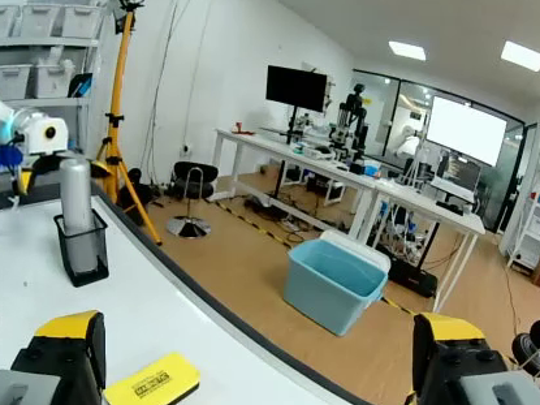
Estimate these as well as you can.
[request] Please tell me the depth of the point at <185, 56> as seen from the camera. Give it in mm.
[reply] The distance from the camera to the point at <185, 56> is 2479 millimetres.
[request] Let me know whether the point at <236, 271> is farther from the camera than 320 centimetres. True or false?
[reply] false
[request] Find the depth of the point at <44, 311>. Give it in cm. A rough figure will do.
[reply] The range from the camera to the point at <44, 311> is 27 centimetres.
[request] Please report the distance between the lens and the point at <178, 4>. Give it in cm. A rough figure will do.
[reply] Seen from the camera, the point at <178, 4> lies at a depth of 214 centimetres.
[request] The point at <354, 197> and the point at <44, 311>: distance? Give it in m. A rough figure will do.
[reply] The vector from the point at <354, 197> to the point at <44, 311> has a length of 4.01 metres.
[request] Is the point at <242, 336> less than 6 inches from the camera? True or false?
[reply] false
